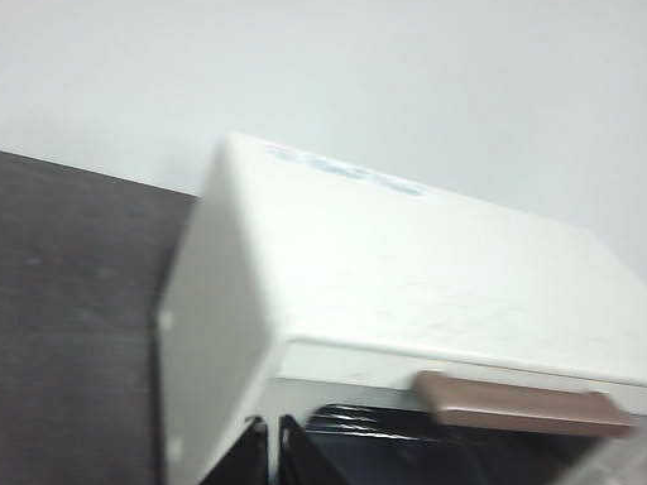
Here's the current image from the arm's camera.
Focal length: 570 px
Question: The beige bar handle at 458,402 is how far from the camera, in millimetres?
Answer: ~272 mm

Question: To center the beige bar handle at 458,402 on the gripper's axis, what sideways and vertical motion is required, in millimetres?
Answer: Right 86 mm / down 72 mm

